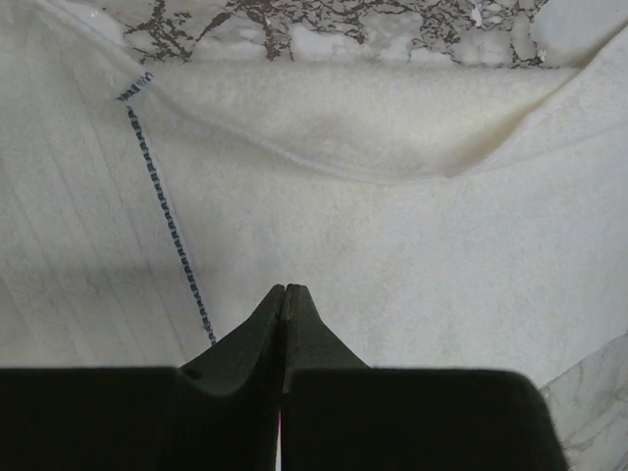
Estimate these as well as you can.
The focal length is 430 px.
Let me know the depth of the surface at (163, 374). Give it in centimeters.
3.3 centimeters
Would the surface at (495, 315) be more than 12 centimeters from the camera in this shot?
yes
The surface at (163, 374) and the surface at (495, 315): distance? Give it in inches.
10.9 inches
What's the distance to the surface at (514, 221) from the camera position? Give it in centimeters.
25.9 centimeters
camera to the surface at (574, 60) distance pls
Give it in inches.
9.7 inches
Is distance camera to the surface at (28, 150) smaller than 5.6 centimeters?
no
